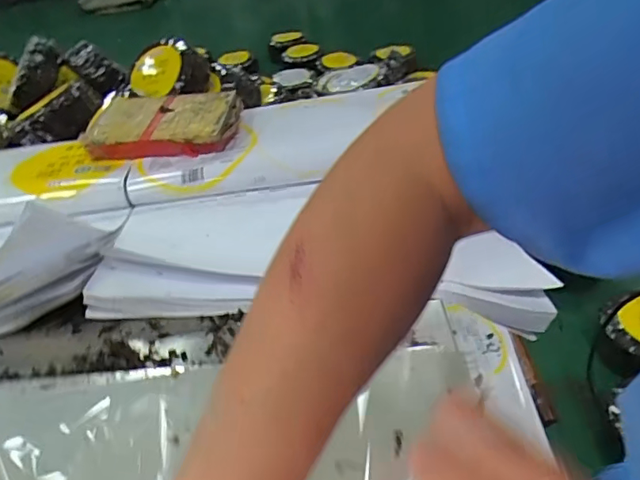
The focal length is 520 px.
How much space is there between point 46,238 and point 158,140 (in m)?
0.204

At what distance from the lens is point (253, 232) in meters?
0.656

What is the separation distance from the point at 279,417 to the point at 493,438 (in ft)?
0.259

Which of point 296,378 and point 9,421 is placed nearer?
point 296,378

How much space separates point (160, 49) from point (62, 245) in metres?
1.098

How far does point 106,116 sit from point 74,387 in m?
0.465

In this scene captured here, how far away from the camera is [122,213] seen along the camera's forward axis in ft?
2.127

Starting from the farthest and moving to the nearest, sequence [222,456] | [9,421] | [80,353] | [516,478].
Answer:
[80,353] > [9,421] > [222,456] > [516,478]

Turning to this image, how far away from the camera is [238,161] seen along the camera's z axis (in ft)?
2.115

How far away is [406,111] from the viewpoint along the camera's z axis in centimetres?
25.7

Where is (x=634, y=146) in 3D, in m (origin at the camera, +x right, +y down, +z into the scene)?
(0.122, -0.036, 0.205)

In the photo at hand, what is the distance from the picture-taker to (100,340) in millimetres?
497

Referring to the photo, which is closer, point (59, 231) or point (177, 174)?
point (59, 231)

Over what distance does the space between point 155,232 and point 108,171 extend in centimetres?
11.1

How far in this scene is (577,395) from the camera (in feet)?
3.470

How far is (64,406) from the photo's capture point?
0.411 m

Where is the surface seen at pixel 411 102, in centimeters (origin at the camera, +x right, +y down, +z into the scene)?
(4.5, -6.8, 25.8)

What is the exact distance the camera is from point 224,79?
172.9 centimetres

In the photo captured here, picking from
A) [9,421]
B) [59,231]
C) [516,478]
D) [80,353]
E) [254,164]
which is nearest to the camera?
[516,478]

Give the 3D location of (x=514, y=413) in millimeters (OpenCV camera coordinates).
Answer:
(297, 266, 804)

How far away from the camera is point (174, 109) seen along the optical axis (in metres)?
0.758

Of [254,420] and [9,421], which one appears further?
[9,421]

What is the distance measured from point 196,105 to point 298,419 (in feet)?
2.079
